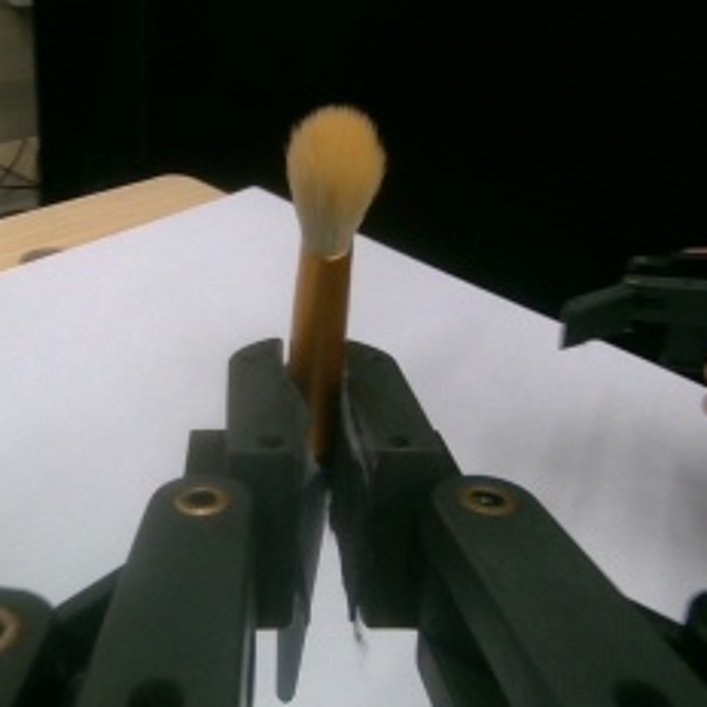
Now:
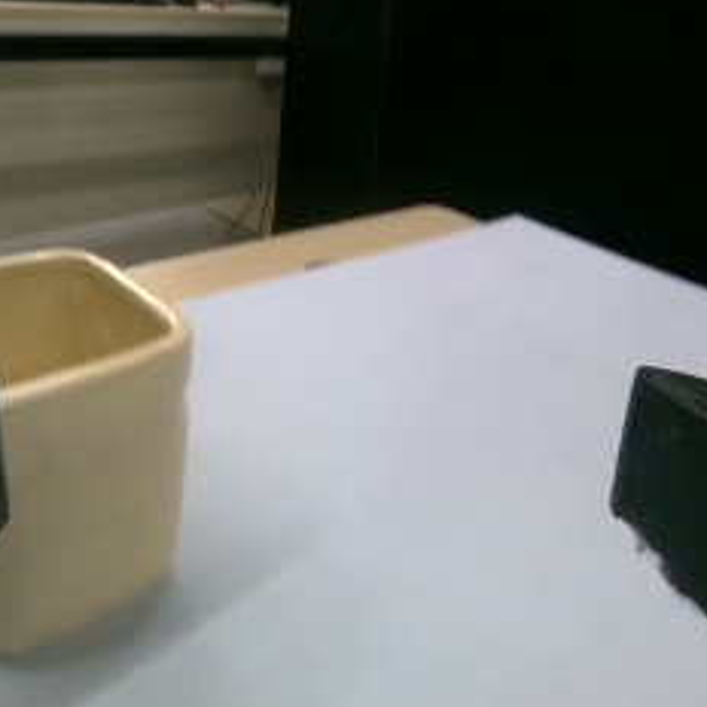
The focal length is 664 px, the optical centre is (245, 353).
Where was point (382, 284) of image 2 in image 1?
[98, 278]
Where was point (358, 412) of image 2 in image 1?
[45, 444]
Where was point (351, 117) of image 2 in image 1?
[113, 61]
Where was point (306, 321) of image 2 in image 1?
[3, 333]
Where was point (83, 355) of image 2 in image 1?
out of view
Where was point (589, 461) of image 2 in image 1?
hidden
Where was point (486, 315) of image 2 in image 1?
[203, 307]
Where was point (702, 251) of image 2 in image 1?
[437, 203]
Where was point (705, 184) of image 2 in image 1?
[436, 140]
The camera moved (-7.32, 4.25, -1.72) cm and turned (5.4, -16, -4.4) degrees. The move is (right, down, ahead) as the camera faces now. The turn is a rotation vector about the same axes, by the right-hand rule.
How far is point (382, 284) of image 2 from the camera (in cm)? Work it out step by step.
In image 1: (98, 278)
Lens distortion: small
Corrected for the turn = (98, 278) rotated by (-5.4, 16, 4.4) degrees = (290, 338)
Disparity in x = 290 − 382 = -92 px
Pixels from centre = 290 − 245 = 45 px
Depth = (focal length × move right − pixels from centre × move ahead) ÷ disparity = (664 × (-7.32) − 45 × (-1.72)) ÷ (-92) = (-4860.48 − (-77.4)) ÷ (-92) = -4783.08 ÷ (-92) = 52.0 cm
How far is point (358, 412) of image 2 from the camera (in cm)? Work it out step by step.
In image 1: (45, 444)
Lens distortion: small
Corrected for the turn = (45, 444) rotated by (-5.4, 16, 4.4) degrees = (226, 495)
Disparity in x = 226 − 358 = -132 px
Pixels from centre = 226 − 245 = -19 px
Depth = (focal length × move right − pixels from centre × move ahead) ÷ disparity = (664 × (-7.32) − (-19) × (-1.72)) ÷ (-132) = (-4860.48 − 32.68) ÷ (-132) = -4893.16 ÷ (-132) = 37.1 cm
